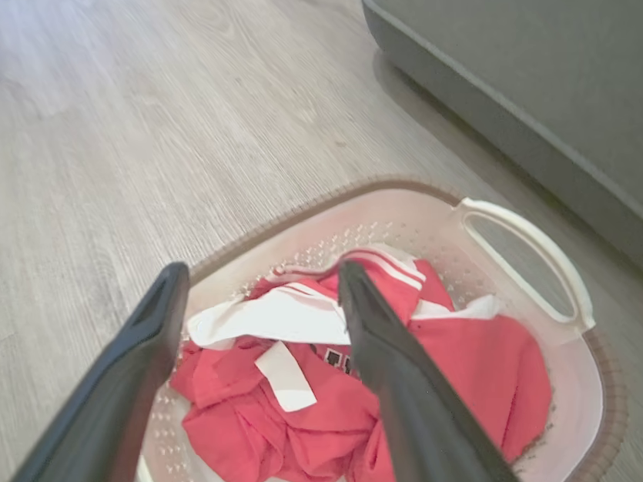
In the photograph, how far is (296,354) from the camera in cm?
28.2

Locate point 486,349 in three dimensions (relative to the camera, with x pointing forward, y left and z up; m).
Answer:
(0.262, -0.106, -0.071)

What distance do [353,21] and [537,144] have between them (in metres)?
0.402

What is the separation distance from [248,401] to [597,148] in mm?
361

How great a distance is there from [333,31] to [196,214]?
402 millimetres

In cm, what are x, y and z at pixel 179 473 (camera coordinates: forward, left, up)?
(25.6, 10.0, -16.4)

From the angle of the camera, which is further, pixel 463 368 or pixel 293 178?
pixel 293 178

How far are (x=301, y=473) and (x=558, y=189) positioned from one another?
37.3 centimetres

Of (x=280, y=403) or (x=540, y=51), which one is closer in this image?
(x=280, y=403)

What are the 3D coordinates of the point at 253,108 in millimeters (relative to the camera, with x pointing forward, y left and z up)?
(536, 100, 195)

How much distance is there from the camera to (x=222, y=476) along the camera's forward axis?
0.274 m

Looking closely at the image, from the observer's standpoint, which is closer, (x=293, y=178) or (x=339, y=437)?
(x=339, y=437)

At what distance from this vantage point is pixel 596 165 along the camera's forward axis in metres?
0.356

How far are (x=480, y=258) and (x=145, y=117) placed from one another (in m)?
0.474

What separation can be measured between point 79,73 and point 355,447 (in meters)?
0.650

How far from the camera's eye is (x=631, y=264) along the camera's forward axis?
46.2 cm

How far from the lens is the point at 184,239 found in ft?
1.425

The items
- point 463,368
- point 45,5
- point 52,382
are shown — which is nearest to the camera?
point 463,368

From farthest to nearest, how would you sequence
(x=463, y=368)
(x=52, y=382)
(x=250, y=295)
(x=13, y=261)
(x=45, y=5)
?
(x=45, y=5) → (x=13, y=261) → (x=52, y=382) → (x=250, y=295) → (x=463, y=368)

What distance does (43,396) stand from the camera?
346mm

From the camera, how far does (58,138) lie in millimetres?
489

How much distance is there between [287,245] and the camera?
0.299 m

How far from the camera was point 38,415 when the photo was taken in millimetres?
338
